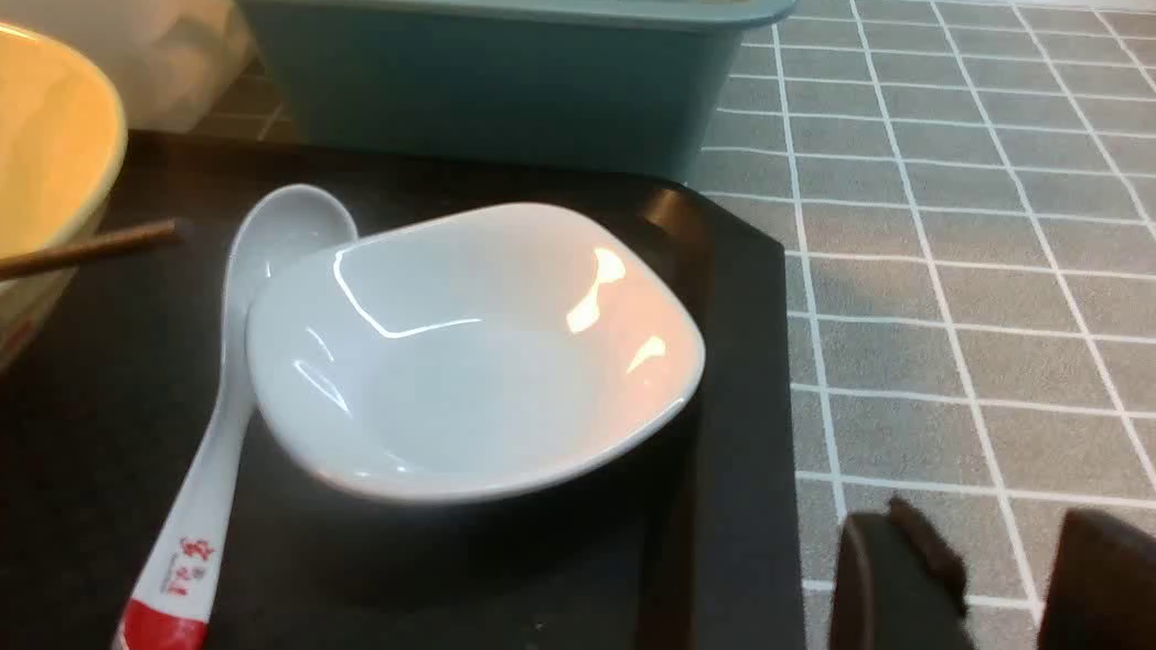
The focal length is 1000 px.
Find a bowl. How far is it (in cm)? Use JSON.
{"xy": [475, 347], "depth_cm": 33.0}
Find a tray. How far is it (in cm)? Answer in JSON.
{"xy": [603, 589], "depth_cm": 26.6}
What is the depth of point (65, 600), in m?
0.26
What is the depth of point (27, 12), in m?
0.38
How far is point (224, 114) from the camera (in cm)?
47.2
